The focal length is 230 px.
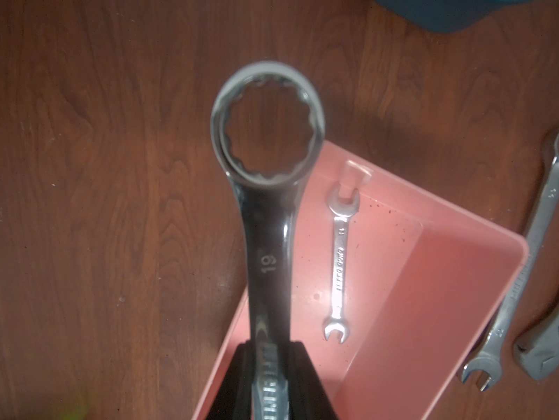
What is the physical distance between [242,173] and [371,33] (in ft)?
0.690

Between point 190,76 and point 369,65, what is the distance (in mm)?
159

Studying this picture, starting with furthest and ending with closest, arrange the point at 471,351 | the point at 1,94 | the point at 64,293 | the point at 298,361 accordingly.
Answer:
the point at 471,351 → the point at 64,293 → the point at 1,94 → the point at 298,361

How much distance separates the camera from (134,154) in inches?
8.60

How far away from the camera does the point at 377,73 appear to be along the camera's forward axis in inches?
8.32

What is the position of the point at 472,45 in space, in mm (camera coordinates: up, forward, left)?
(134, 209, -167)

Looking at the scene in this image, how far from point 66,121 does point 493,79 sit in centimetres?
38.8

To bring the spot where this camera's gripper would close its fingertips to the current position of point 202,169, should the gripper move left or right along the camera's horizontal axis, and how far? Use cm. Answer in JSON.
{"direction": "left", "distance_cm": 7.2}

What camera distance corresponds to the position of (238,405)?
6.0 centimetres

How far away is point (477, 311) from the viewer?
16.8 centimetres

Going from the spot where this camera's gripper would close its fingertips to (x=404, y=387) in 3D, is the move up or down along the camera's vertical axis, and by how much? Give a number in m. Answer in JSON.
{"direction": "down", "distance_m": 0.087}

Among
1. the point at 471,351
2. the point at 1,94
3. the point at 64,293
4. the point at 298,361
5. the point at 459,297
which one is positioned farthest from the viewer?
the point at 471,351

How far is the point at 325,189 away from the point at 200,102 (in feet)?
0.453

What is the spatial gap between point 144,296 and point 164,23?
0.800 feet

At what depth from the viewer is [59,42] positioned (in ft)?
0.653

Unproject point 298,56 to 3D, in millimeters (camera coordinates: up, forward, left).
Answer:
(126, 208, -16)

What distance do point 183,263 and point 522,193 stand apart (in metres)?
0.339

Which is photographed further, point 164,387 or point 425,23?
point 164,387

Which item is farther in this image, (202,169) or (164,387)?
(164,387)

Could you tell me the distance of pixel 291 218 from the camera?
0.249 ft

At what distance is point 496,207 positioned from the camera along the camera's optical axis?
23.3cm

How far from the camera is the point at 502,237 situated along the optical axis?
15.6 cm

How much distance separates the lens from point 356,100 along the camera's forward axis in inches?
8.45

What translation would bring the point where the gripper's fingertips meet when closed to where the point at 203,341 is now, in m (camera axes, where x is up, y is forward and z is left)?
(-0.084, 0.160, 0.082)

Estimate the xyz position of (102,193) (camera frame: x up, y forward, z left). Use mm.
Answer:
(15, 224, 173)

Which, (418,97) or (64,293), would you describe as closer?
(418,97)

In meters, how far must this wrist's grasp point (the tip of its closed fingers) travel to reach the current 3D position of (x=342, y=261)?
0.155
